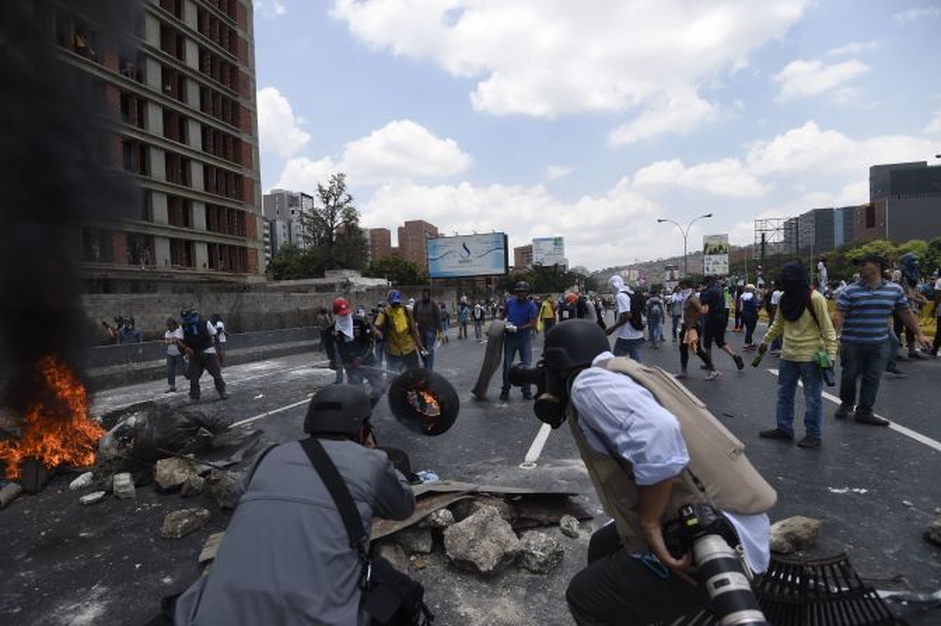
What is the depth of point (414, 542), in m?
3.449
